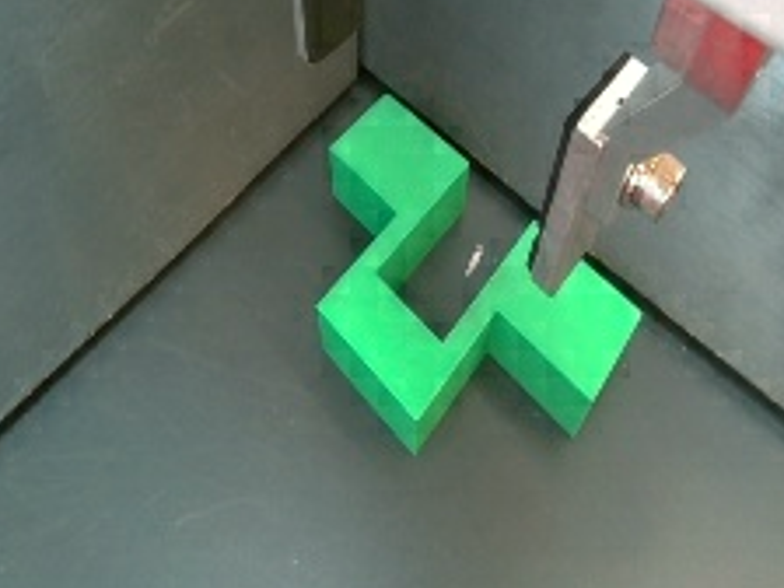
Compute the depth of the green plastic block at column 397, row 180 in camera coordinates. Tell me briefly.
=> Its depth is about 28.2 centimetres.
